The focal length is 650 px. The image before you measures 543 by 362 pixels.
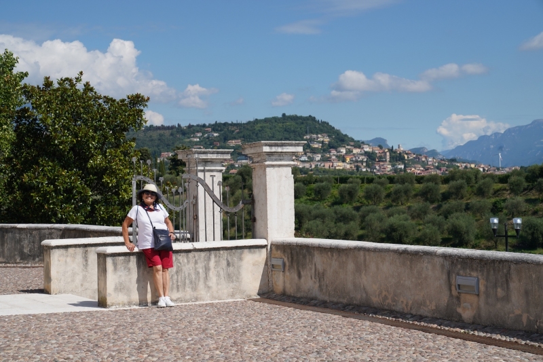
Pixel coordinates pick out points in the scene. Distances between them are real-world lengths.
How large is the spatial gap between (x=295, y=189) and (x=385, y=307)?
226 ft

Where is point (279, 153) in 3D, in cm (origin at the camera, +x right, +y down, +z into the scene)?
(11, -36, 862)

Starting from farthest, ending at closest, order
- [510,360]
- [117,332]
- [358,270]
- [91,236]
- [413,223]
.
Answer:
[413,223] > [91,236] > [358,270] > [117,332] > [510,360]

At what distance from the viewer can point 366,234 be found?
66.6 m

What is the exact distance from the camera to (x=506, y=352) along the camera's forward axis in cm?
536

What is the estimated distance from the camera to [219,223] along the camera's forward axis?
9.46m

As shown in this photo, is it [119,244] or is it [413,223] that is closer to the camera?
[119,244]

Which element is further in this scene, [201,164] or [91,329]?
[201,164]

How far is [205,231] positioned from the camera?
9.88 m

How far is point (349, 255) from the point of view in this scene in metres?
7.65

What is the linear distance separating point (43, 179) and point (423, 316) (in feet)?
38.0

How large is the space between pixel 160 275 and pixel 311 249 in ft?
6.25

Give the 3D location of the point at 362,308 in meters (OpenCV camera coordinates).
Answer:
(1.05, 1.47, 7.46)

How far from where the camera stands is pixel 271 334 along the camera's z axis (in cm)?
607

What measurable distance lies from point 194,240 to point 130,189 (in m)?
7.93

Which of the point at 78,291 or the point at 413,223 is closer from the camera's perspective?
the point at 78,291

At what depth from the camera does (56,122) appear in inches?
637

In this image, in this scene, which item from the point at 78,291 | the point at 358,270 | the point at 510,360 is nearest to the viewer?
the point at 510,360

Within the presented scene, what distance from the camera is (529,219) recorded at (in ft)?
186

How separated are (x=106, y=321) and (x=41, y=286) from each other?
4.11 metres

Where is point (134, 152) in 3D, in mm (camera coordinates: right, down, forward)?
(-3576, -742, 16891)

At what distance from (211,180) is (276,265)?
2001 mm

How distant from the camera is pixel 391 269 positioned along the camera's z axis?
282 inches
